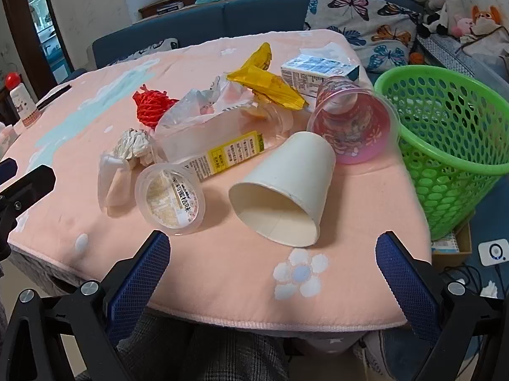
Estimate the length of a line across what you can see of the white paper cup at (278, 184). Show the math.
Real size ≈ 6.4 cm
Edge pixels: (244, 177), (327, 195)
Size in pixels = √((327 − 244)² + (195 − 177)²) = 85 px
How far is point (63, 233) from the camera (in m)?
0.231
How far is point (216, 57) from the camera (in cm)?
57.5
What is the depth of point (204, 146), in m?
0.257
